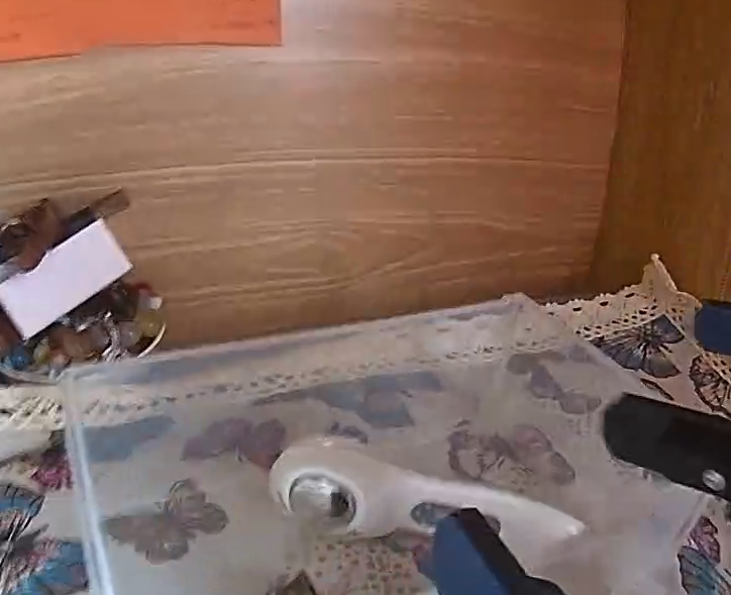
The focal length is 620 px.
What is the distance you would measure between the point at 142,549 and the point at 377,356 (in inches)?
8.05

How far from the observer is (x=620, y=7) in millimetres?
474

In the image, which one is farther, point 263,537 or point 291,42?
point 291,42

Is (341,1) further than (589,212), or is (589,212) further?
(589,212)

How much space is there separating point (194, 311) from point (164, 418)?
0.11 m

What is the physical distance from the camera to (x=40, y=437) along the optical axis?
28.0cm

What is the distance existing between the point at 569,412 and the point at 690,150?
0.24m

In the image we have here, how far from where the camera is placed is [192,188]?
0.39 m

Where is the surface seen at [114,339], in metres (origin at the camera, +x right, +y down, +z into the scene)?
(-0.135, 0.022, 0.316)

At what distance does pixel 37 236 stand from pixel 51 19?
135 millimetres

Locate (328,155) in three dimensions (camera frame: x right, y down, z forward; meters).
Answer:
(-0.023, -0.098, 0.423)

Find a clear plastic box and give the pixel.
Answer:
(102, 442)

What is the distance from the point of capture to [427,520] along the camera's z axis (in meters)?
0.26

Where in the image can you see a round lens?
(322, 494)

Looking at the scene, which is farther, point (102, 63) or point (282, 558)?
point (102, 63)

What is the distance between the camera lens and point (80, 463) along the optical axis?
0.638 ft

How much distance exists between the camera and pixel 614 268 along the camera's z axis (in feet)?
1.80

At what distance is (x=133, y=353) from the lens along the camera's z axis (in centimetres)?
32.1

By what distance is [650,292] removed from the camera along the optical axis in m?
0.50
